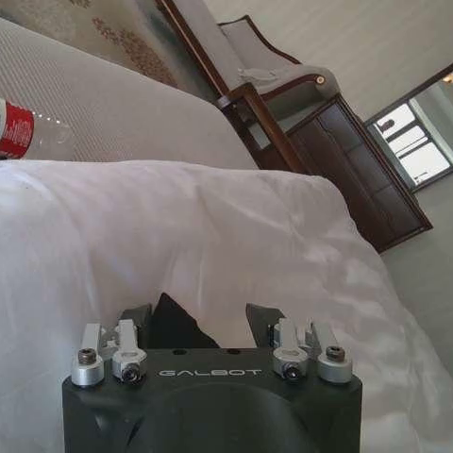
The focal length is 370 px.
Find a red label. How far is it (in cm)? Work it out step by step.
Position in the image: (19, 129)
Edges: (3, 129), (32, 135)
Size in the image = √((32 − 3)² + (135 − 129)²) = 30 px
Real size ≈ 3.1 cm
Depth = focal length × real size / size in the image = 370 × 3.1 / 30 = 38.2 cm
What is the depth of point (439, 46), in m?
2.766
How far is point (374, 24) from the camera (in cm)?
293.4
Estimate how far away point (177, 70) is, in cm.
296.2
